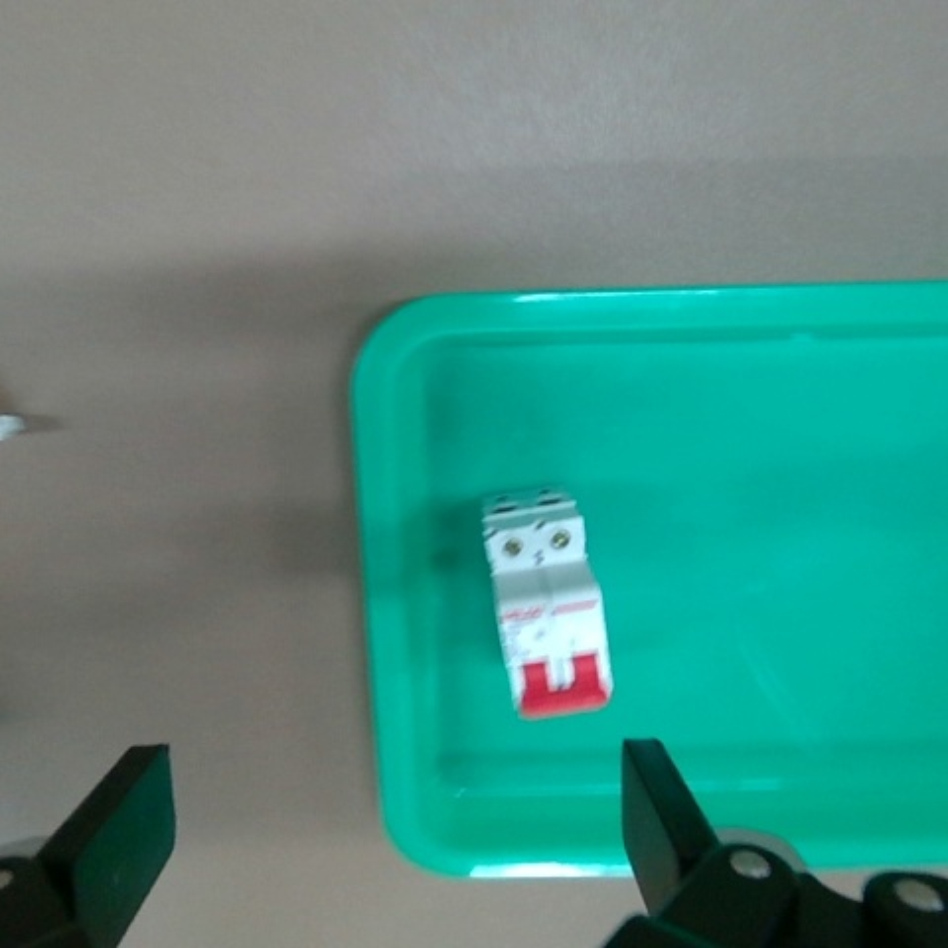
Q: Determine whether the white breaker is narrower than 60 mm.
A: Yes
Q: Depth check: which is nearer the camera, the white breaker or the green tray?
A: white breaker
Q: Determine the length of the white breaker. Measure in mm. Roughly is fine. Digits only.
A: 84
